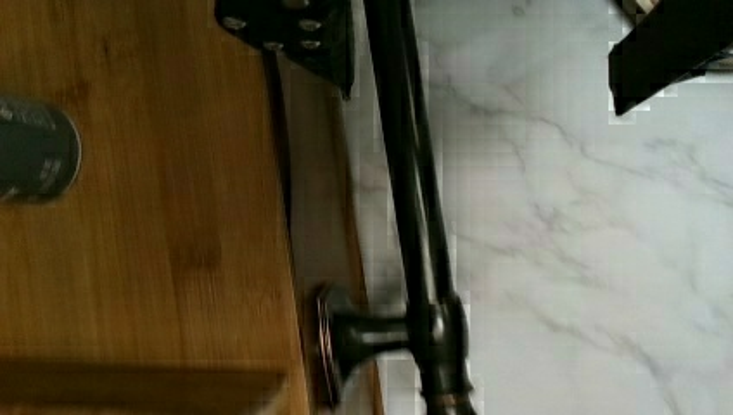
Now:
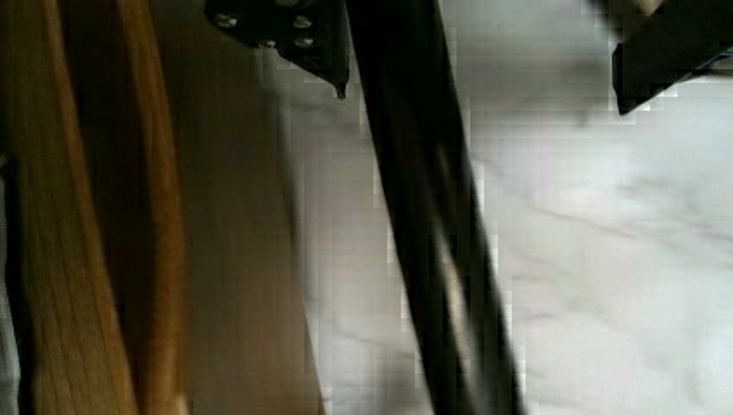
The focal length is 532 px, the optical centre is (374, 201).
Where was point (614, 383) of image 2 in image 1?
[637, 275]
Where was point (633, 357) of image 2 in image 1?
[650, 258]
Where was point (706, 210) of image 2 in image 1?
[703, 162]
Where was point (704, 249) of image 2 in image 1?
[701, 188]
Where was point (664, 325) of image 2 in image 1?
[672, 238]
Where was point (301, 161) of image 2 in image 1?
[430, 129]
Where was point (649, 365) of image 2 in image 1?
[661, 264]
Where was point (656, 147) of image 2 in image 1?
[670, 120]
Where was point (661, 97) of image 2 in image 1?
[675, 87]
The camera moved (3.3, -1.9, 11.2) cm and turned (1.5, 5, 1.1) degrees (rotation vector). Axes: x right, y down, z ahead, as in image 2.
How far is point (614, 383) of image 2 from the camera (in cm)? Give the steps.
In image 1: (637, 275)
Lens distortion: small
Corrected for the turn = (637, 275) rotated by (-1.5, -5, -1.1) degrees = (584, 282)
Parallax in y = 282 − 383 = -101 px
Pixels from centre = 282 − 201 = 81 px
Depth = (focal length × move down − pixels from centre × move ahead) / parallax = (532 × (-1.9) − 81 × 11.2) / (-101) = (-1010.8 − 907.2) / (-101) = -1918 / (-101) = 19.0 cm
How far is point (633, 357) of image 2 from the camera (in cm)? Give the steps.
In image 1: (650, 258)
Lens distortion: small
Corrected for the turn = (650, 258) rotated by (-1.5, -5, -1.1) degrees = (595, 265)
Parallax in y = 265 − 357 = -92 px
Pixels from centre = 265 − 201 = 64 px
Depth = (focal length × move down − pixels from centre × move ahead) / parallax = (532 × (-1.9) − 64 × 11.2) / (-92) = (-1010.8 − 716.8) / (-92) = -1727.6 / (-92) = 18.8 cm
